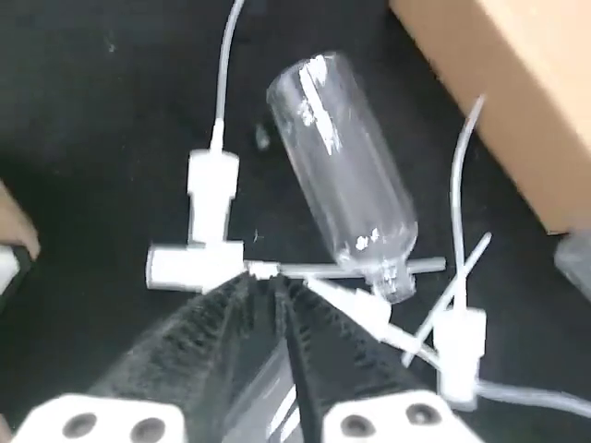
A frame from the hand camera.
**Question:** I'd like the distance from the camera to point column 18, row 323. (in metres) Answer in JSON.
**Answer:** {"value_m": 0.193}

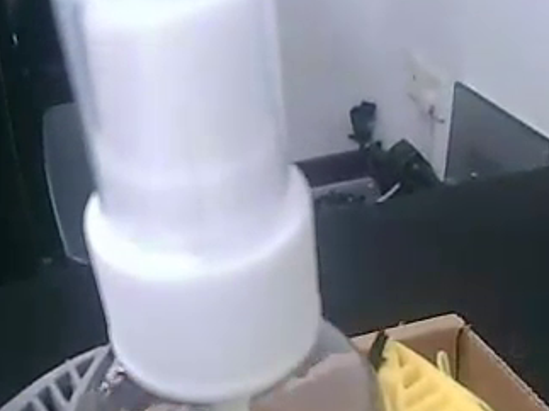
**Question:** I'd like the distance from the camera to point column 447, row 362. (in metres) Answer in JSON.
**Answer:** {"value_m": 0.206}

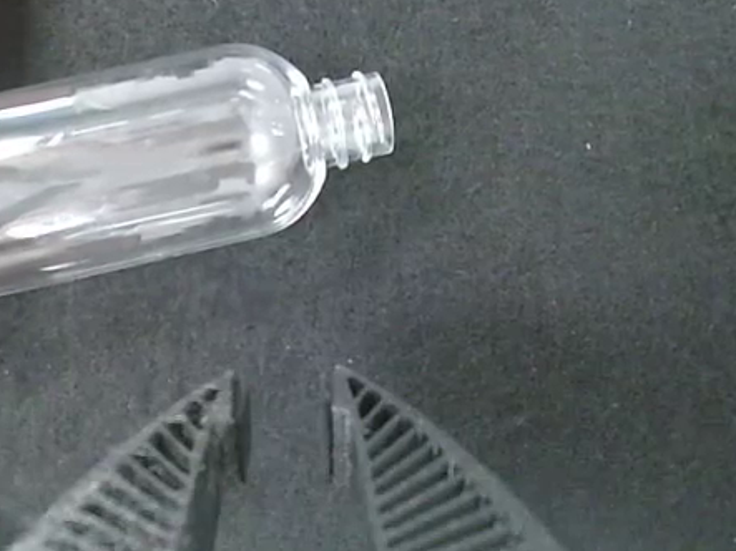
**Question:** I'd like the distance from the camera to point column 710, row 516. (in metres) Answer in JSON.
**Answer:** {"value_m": 0.180}

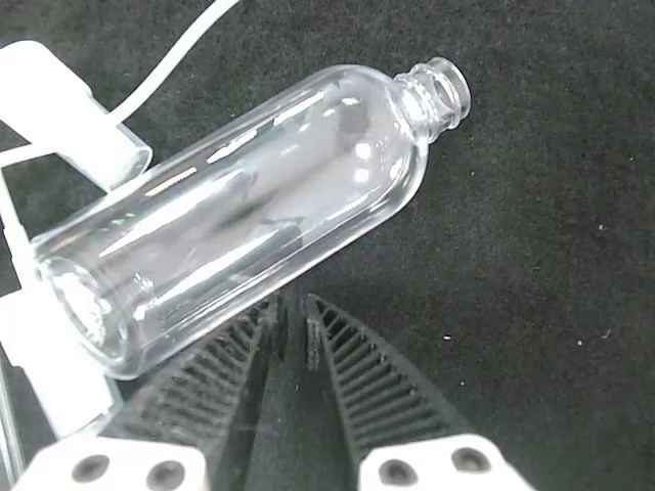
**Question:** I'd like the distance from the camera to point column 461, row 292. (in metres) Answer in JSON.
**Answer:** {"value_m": 0.153}

